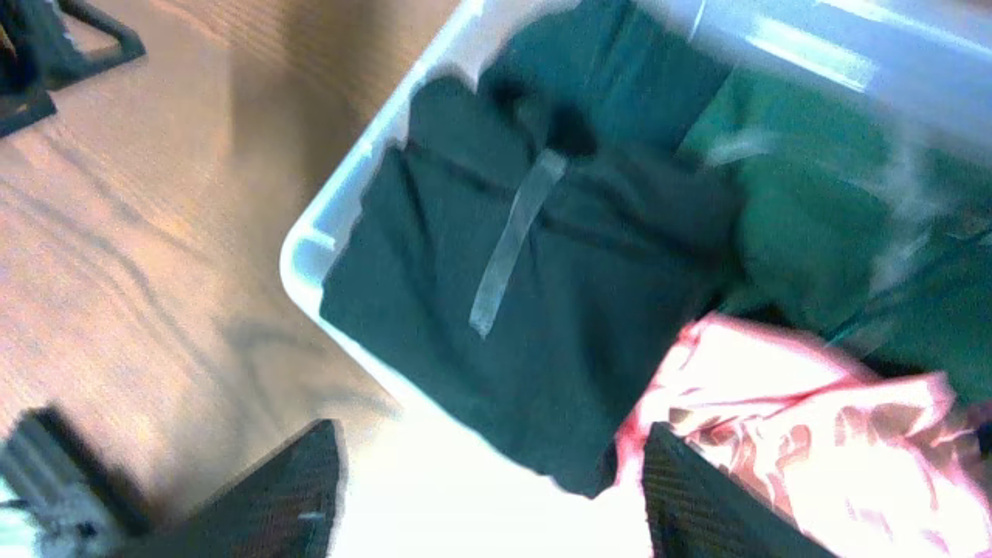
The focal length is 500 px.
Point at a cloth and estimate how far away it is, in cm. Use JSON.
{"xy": [543, 382], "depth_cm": 21.9}
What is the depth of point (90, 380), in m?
0.469
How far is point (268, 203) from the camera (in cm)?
45.0
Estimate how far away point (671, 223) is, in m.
0.210
